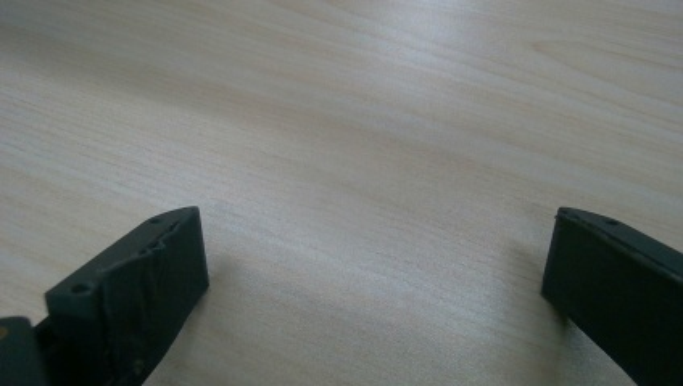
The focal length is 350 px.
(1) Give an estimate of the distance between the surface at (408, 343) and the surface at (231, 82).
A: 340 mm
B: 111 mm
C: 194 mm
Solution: B
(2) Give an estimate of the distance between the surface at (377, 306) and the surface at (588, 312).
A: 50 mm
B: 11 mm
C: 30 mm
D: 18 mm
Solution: A
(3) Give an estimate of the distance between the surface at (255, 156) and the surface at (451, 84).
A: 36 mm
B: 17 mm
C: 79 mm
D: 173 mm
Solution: C
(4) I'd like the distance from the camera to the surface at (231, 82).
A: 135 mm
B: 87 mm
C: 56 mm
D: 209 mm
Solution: A
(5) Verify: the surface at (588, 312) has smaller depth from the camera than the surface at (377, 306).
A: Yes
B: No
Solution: A
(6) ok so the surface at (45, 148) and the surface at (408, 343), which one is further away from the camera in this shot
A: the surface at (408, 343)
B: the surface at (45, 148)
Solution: B
